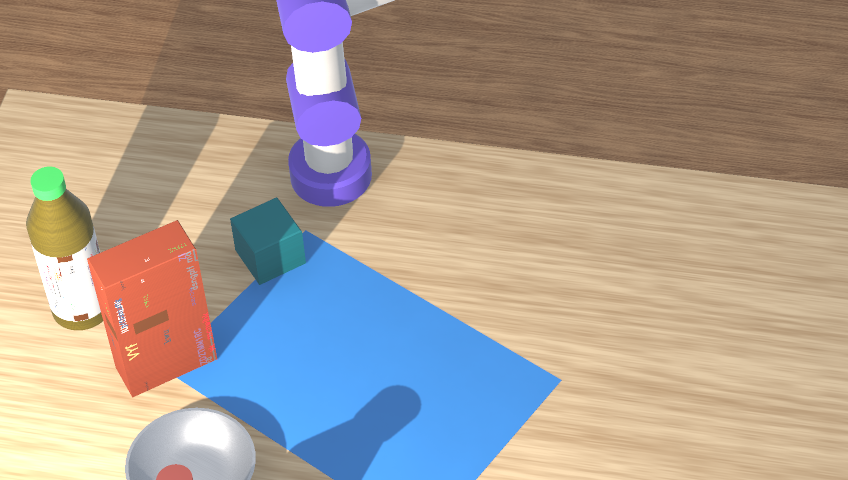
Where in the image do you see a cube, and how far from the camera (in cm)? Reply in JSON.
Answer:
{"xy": [268, 240], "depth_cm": 187.2}

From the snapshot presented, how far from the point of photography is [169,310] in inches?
69.25

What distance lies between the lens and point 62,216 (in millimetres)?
1763

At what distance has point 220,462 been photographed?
1.769 meters

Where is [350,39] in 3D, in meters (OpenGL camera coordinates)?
(-0.119, 0.325, -3.121)

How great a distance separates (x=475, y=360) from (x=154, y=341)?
305mm

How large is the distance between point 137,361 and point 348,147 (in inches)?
12.52

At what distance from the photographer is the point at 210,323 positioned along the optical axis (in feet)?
5.915

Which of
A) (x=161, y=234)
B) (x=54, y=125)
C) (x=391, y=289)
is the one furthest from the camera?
(x=54, y=125)

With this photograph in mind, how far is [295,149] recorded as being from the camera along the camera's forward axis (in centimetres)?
197.1

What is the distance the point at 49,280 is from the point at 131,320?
0.410 feet

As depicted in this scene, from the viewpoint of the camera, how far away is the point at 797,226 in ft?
6.336

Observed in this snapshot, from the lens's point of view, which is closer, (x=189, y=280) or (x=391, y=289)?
(x=189, y=280)

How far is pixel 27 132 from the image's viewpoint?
204.5 centimetres

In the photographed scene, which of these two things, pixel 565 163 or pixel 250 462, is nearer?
pixel 250 462

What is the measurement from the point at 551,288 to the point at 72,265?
0.463 meters

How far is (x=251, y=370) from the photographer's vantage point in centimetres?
183.9

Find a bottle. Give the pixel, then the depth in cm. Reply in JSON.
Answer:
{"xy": [63, 250], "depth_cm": 178.1}

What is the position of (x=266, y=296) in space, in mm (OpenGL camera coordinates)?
(-155, -56, -1895)
